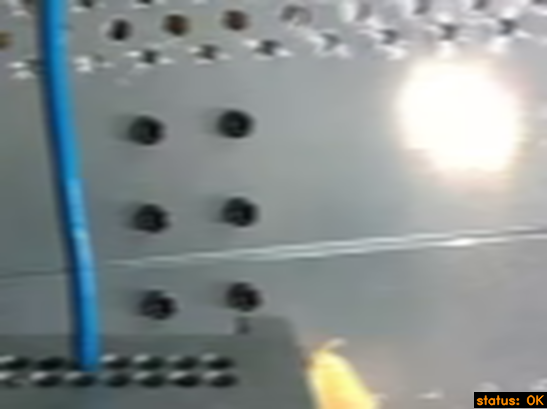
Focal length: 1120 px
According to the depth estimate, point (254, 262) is three hundred ninety millimetres from the camera.
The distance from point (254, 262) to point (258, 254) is three millimetres.
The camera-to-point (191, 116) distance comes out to three hundred eighty millimetres.
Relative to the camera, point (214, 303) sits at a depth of three hundred eighty-nine millimetres.
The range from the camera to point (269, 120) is three hundred eighty-five millimetres.
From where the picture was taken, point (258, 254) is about three hundred ninety millimetres away.
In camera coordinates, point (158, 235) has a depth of three hundred eighty-three millimetres.
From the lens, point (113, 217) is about three hundred seventy-nine millimetres away.
